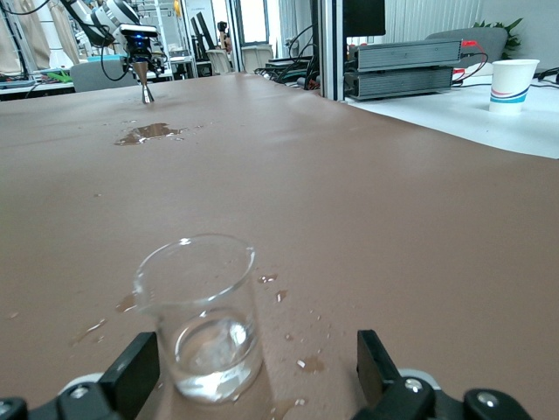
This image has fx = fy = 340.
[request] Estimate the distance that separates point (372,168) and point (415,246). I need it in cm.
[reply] 16.4 centimetres.
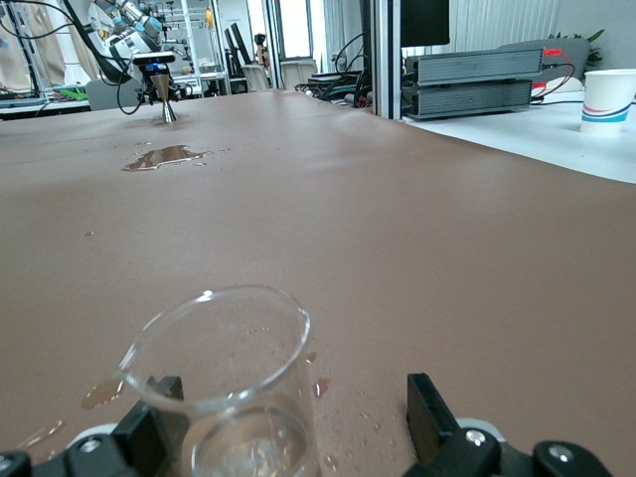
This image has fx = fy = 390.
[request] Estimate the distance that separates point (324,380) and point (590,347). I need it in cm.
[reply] 12.1 centimetres.
